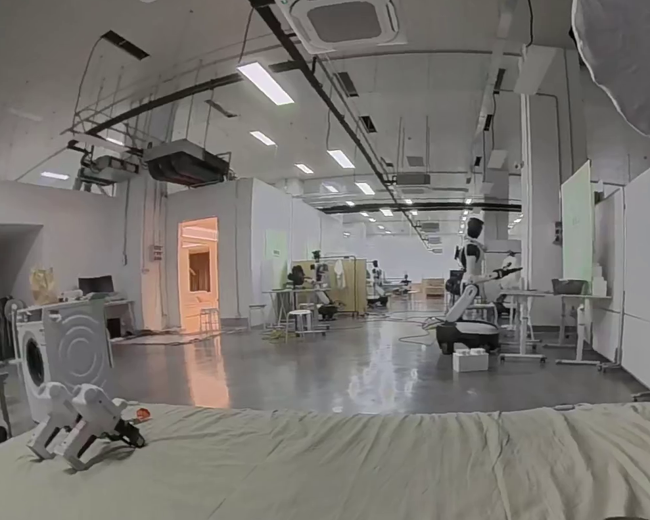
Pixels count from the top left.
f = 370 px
(1) How far does the spot at pixel column 365, row 346 lie from the point of view of this shot? Report lengths in meters.
Solution: about 4.82 metres
(2) how far away is the spot at pixel column 579, row 240 from the camera in this shot
Report lengths in meters.
Solution: about 3.30 metres
(3) How far does the camera sit from the spot at pixel column 635, row 339? Report lengths in meters.
Solution: about 2.21 metres
(4) Tell me the distance between the camera and the spot at pixel column 231, row 306. Report lengths in meters.
Solution: about 7.32 metres
(5) please estimate depth for the spot at pixel column 346, row 212
Report lengths in meters.
Solution: about 7.79 metres
(6) Can you measure the spot at pixel column 635, row 339 to the spot at pixel column 231, row 306? Report lengths in meters.
Solution: about 6.69 metres
